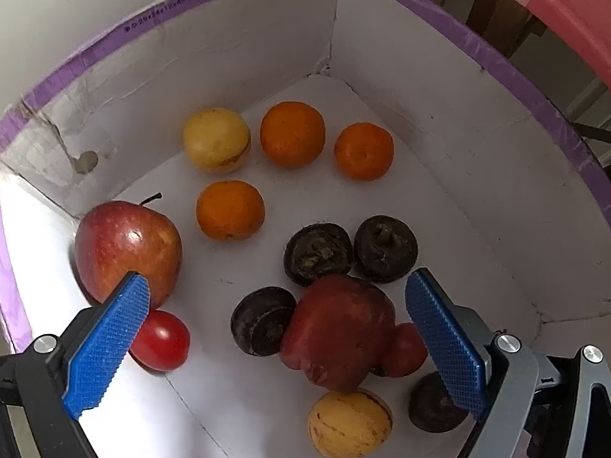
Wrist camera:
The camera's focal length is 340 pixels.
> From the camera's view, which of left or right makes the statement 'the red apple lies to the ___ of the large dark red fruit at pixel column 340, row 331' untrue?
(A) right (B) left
(A) right
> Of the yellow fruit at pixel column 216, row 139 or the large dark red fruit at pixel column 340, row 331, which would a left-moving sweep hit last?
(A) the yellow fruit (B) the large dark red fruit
(A) the yellow fruit
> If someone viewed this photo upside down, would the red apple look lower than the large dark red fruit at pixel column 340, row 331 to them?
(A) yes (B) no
(A) yes
